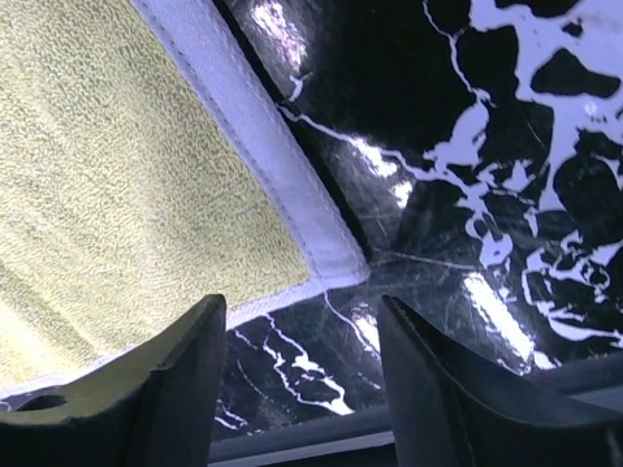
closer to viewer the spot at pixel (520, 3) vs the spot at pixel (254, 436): spot at pixel (520, 3)
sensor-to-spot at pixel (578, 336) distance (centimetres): 15.6
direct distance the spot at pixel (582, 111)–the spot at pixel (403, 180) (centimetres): 4.4
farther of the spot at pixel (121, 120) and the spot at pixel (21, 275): spot at pixel (21, 275)
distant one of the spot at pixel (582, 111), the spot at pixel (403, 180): spot at pixel (403, 180)
